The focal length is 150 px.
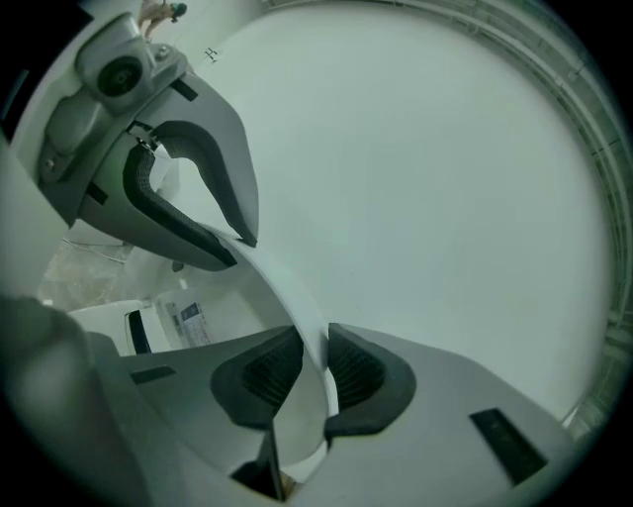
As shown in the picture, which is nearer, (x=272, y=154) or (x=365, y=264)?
(x=365, y=264)

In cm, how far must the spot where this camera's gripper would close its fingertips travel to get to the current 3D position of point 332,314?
23.7

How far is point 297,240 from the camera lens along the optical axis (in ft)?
1.136

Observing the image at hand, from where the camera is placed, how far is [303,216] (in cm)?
34.3

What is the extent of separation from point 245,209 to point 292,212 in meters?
0.277

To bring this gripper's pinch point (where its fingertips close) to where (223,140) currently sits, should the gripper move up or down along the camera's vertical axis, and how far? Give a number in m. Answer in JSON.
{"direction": "up", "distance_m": 0.107}

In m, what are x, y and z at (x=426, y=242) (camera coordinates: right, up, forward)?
(0.230, 0.018, 0.266)

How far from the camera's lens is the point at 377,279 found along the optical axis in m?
0.294

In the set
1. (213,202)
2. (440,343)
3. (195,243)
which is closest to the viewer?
(195,243)

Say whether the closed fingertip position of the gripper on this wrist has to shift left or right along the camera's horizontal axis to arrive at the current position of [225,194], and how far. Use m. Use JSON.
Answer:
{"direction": "left", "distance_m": 0.042}

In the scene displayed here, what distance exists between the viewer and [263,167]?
38.1 centimetres

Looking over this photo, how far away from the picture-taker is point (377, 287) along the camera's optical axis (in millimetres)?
294

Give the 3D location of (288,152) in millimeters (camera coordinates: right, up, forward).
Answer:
(-71, 263, 358)

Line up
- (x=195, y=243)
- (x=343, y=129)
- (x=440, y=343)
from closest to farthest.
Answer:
(x=195, y=243), (x=440, y=343), (x=343, y=129)

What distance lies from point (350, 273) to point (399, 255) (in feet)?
0.352

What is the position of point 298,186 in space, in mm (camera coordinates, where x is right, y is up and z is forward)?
(-40, 157, 348)

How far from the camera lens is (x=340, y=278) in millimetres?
316

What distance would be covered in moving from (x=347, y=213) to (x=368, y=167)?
11.7 centimetres

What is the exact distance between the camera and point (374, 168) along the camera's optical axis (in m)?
0.296

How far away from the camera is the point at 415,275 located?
272mm

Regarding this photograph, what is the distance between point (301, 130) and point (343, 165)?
17.6cm

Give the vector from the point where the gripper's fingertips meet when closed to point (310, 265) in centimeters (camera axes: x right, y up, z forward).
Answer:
(-0.4, 1.9, 23.0)

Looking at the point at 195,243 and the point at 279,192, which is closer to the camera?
the point at 195,243

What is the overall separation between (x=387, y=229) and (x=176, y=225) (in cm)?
32.0

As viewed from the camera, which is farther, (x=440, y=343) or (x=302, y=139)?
(x=302, y=139)

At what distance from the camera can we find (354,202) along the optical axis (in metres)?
0.309

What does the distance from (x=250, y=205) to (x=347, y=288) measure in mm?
274
